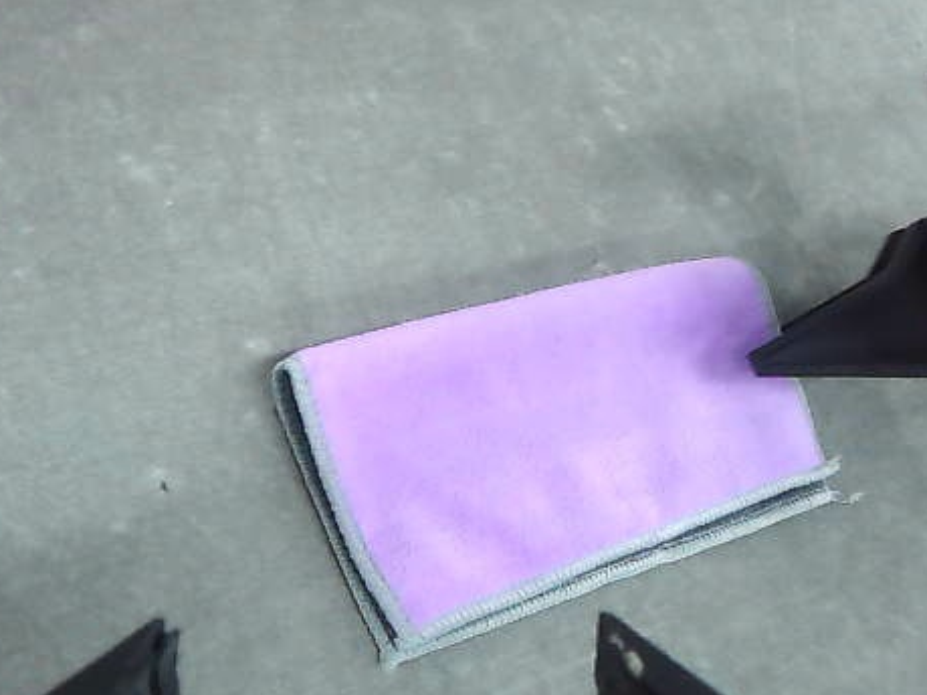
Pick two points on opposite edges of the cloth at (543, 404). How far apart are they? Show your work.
Physical size ≈ 12.2 cm
Endpoints: (506, 302), (609, 580)
Apparent size = √((609 - 506)² + (580 - 302)²) = 296 px
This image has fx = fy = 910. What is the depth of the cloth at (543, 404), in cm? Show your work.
Depth = focal length × physical size / apparent size = 910 × 12.2 / 296 = 37.5 cm
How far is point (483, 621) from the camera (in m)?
0.339
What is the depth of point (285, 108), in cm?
41.9
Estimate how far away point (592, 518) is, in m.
0.369
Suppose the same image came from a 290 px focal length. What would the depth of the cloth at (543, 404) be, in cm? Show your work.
Depth = focal length × physical size / apparent size = 290 × 12.2 / 296 = 12.0 cm
